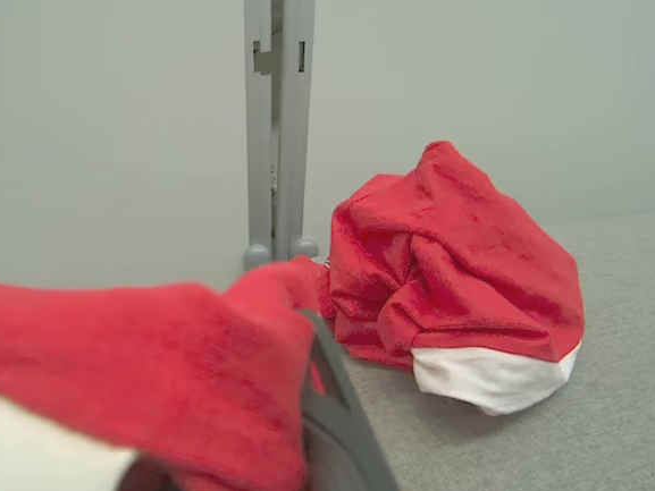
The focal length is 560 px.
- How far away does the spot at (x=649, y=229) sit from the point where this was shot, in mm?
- 537 mm
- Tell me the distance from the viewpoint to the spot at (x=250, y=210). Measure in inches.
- 29.3 in
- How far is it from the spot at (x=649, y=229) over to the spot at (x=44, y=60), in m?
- 0.623 m
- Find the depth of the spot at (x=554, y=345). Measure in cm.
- 31.2 cm
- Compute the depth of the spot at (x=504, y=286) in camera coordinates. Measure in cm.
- 32.2 cm
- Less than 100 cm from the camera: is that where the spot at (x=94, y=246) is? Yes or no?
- Yes
